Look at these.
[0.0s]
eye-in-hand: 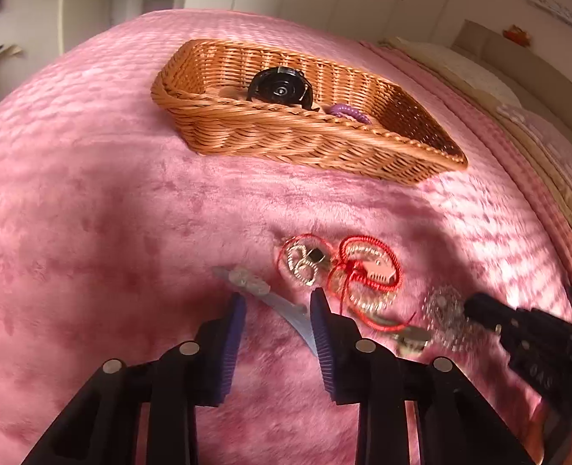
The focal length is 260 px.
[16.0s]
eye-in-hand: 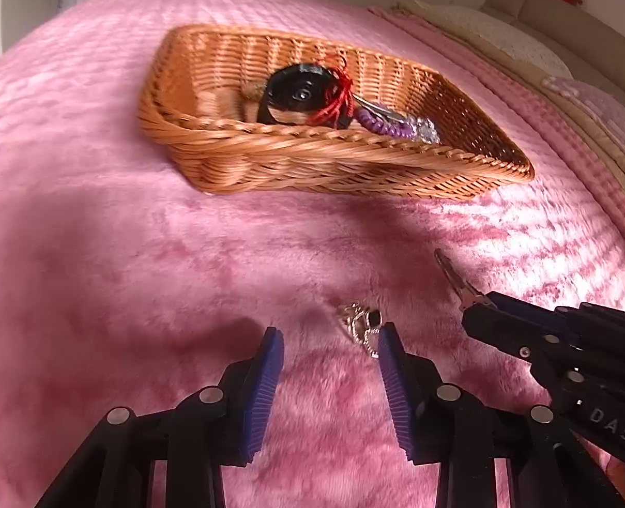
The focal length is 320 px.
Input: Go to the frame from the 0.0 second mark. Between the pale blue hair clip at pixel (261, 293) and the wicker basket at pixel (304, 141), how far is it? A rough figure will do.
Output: Around 0.11 m, point to point.
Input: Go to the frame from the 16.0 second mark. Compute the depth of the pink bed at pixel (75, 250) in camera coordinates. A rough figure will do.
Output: Its depth is about 0.13 m.
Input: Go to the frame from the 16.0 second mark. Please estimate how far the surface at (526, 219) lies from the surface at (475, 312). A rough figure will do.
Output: Around 0.21 m, point to point.
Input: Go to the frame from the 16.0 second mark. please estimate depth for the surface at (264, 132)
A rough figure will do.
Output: Roughly 0.13 m from the viewpoint.
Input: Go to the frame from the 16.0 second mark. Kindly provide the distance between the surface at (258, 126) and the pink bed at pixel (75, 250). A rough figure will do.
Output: Around 0.11 m.
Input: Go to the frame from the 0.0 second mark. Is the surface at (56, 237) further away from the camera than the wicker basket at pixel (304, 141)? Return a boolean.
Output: False
